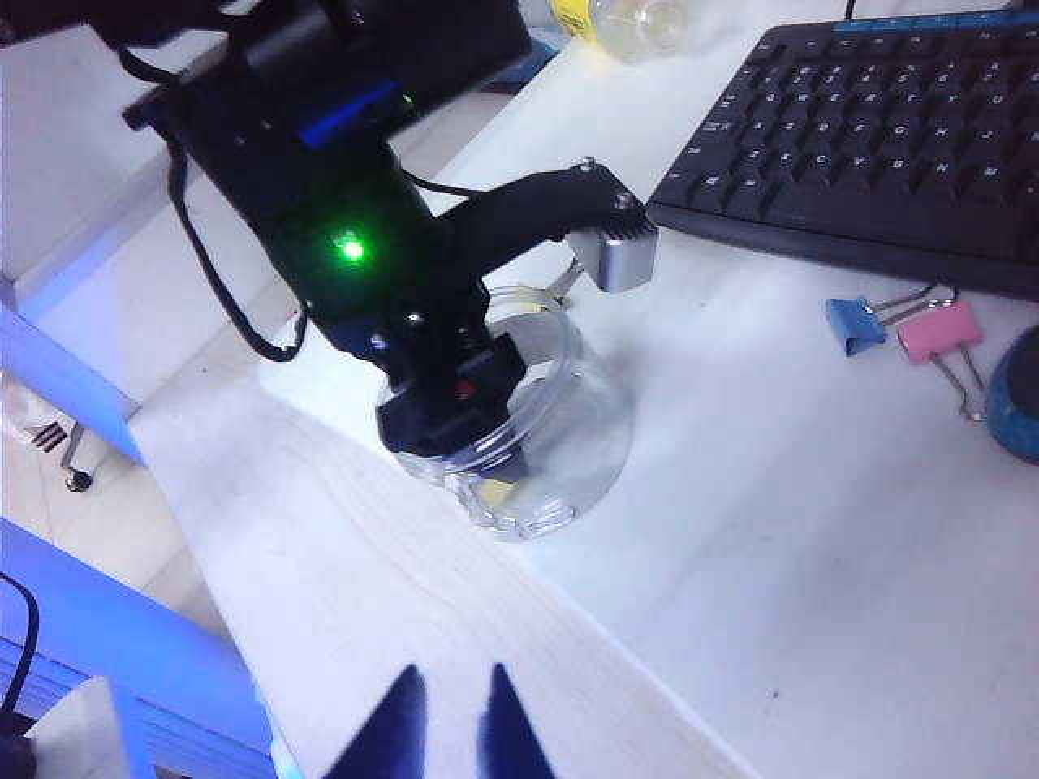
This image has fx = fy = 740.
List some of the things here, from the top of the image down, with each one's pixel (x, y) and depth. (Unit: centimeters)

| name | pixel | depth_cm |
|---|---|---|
| black keyboard | [909, 145] | 33.0 |
| blue binder clip | [856, 323] | 31.0 |
| pink binder clip | [939, 333] | 28.8 |

